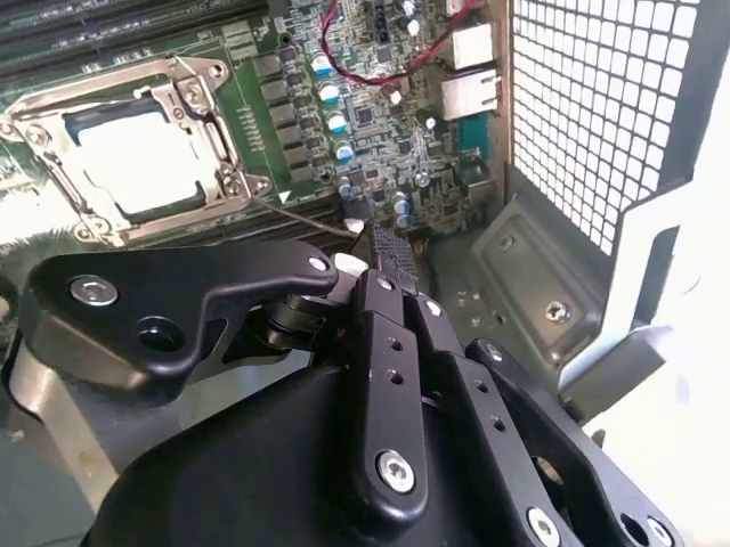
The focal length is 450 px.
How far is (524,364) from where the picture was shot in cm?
17.3

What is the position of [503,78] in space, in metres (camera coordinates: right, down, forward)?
(0.058, -0.081, 0.186)

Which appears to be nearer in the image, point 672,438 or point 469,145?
point 672,438

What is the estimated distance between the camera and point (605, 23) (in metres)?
0.12

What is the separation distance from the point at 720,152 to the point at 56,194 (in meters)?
0.25

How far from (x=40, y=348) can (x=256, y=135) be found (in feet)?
0.55

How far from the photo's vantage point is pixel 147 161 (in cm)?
20.4

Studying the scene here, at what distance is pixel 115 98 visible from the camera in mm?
190

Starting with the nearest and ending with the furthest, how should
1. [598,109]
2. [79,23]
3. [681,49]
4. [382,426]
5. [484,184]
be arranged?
[382,426], [681,49], [598,109], [79,23], [484,184]

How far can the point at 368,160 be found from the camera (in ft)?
0.76

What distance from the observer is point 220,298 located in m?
0.09

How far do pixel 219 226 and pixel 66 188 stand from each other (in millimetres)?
70

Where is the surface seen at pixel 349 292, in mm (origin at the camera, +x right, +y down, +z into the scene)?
(-4, 5, 120)

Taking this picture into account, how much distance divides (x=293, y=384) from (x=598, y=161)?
0.385 feet

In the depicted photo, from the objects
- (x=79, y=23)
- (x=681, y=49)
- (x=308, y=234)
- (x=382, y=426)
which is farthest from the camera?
(x=308, y=234)

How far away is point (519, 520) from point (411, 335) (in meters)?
0.04

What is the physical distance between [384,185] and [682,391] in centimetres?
15.9

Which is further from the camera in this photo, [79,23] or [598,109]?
[79,23]

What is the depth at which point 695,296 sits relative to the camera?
5.11 inches

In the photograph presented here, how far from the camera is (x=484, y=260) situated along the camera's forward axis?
0.670 ft

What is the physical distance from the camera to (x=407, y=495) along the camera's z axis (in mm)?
61

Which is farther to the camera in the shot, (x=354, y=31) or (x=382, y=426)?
(x=354, y=31)

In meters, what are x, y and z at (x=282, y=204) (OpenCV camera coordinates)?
(-0.043, -0.036, 0.237)
